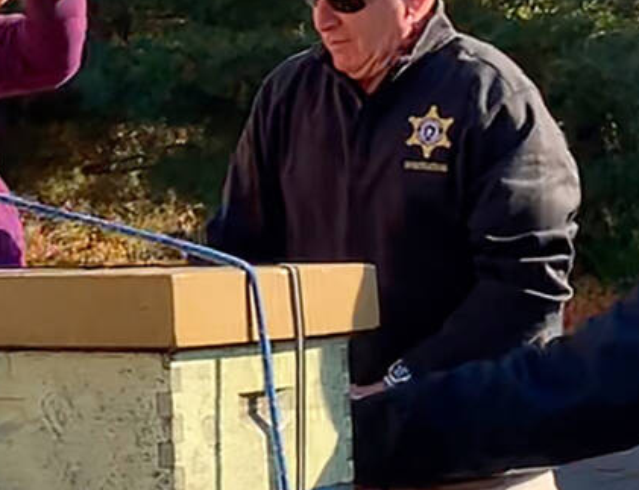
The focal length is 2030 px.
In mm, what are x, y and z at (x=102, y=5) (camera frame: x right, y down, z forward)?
(-1552, -1716, 14435)

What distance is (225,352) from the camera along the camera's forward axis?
2.27 m

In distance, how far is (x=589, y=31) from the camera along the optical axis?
41.6ft

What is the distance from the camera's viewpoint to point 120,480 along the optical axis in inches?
86.3

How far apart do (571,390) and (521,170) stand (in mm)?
818

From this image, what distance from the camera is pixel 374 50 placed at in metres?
3.68

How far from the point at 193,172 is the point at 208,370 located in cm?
1164

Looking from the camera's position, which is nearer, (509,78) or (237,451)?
(237,451)

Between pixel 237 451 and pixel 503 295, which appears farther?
pixel 503 295

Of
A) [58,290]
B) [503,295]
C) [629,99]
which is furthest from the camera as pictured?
[629,99]

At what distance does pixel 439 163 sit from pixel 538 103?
22cm

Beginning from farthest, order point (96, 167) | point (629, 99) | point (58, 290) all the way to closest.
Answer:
point (96, 167) > point (629, 99) > point (58, 290)

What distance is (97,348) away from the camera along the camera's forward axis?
7.18ft

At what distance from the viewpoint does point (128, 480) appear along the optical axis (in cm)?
219

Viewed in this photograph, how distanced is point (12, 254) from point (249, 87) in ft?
32.9

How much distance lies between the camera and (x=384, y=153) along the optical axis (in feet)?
11.9

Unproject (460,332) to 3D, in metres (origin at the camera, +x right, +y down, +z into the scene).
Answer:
(0.24, 0.15, 3.53)

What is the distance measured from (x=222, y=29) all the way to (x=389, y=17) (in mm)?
9763

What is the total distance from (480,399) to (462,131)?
824 millimetres

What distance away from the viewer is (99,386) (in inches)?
86.5

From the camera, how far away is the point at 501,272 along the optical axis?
352cm

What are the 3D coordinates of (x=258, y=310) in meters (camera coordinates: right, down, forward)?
(-0.07, 0.07, 2.30)

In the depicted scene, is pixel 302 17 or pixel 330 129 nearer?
pixel 330 129
